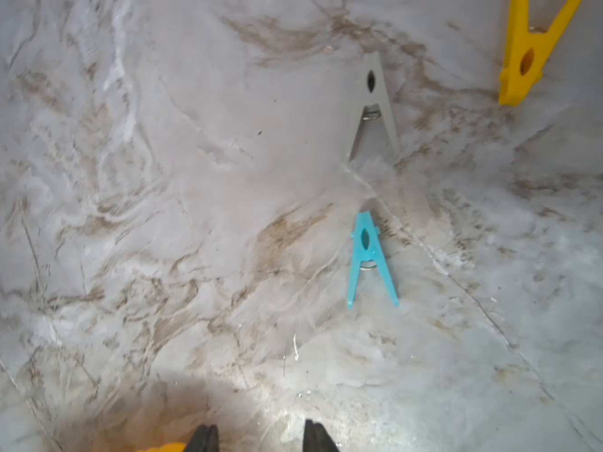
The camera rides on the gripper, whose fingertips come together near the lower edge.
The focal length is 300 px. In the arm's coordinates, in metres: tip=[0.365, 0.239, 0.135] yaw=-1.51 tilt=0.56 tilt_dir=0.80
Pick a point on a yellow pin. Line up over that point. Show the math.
Yellow pin: pixel (529, 47)
Going straight down, the gripper lands at: (332, 339)
Gap right in the picture ≈ 0.094 m
Gap up in the picture ≈ 0.148 m
Picture right, in the arm's axes = (cos(yaw), sin(yaw)) = (cos(-1.51), sin(-1.51)) = (0.061, -0.998)
Picture up, in the arm's axes = (-sin(yaw), cos(yaw)) = (0.998, 0.061)
Move = gap right × picture right + gap up × picture up = 0.094 × (0.061, -0.998) + 0.148 × (0.998, 0.061) = (0.153, -0.085) m
New position = tip + move = (0.365, 0.239) + (0.153, -0.085) = (0.518, 0.154) m
Length of the move = √(0.153² + (-0.085)²) = 0.175 m
Lined up to begin with (within 0.02 m)? 0.175 ≥ 0.02, so no
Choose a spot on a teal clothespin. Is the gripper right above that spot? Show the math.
Teal clothespin: pixel (367, 247)
Going straight down, the gripper lands at: (332, 339)
Gap right in the picture ≈ 0.023 m
Gap up in the picture ≈ 0.058 m
Picture right, in the arm's axes = (cos(yaw), sin(yaw)) = (cos(-1.51), sin(-1.51)) = (0.061, -0.998)
Picture up, in the arm's axes = (-sin(yaw), cos(yaw)) = (0.998, 0.061)
Move = gap right × picture right + gap up × picture up = 0.023 × (0.061, -0.998) + 0.058 × (0.998, 0.061) = (0.059, -0.019) m
New position = tip + move = (0.365, 0.239) + (0.059, -0.019) = (0.424, 0.220) m
Length of the move = √(0.059² + (-0.019)²) = 0.062 m
Lined up (within 0.02 m)? 0.062 ≥ 0.02, so no
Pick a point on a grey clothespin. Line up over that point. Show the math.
Grey clothespin: pixel (371, 105)
Going straight down, the gripper lands at: (332, 339)
Gap right in the picture ≈ 0.022 m
Gap up in the picture ≈ 0.134 m
Picture right, in the arm's axes = (cos(yaw), sin(yaw)) = (cos(-1.51), sin(-1.51)) = (0.061, -0.998)
Picture up, in the arm's axes = (-sin(yaw), cos(yaw)) = (0.998, 0.061)
Move = gap right × picture right + gap up × picture up = 0.022 × (0.061, -0.998) + 0.134 × (0.998, 0.061) = (0.135, -0.014) m
New position = tip + move = (0.365, 0.239) + (0.135, -0.014) = (0.500, 0.225) m
Length of the move = √(0.135² + (-0.014)²) = 0.136 m
Lined up to begin with (within 0.02 m)? 0.136 ≥ 0.02, so no
